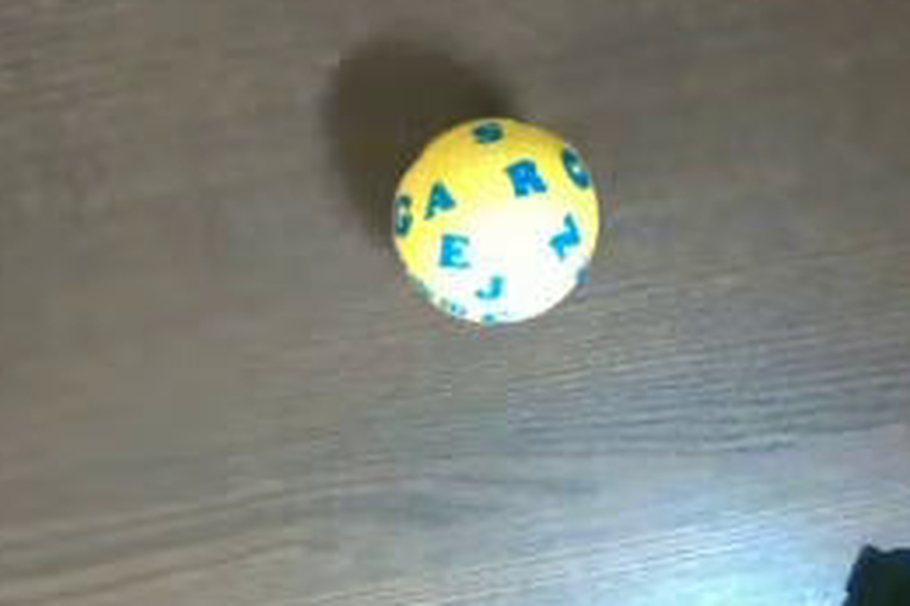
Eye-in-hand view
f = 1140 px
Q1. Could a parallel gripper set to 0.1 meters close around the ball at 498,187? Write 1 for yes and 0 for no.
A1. 1

